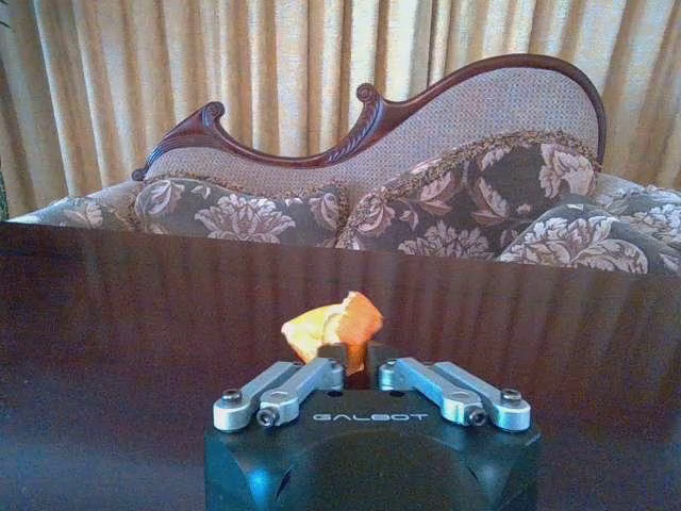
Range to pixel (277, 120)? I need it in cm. 203.9
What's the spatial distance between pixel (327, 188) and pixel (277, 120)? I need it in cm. 81.2
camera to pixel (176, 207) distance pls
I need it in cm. 133.8
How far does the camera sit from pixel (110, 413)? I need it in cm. 18.6
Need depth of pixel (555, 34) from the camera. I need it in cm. 175.5
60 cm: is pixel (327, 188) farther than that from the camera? Yes
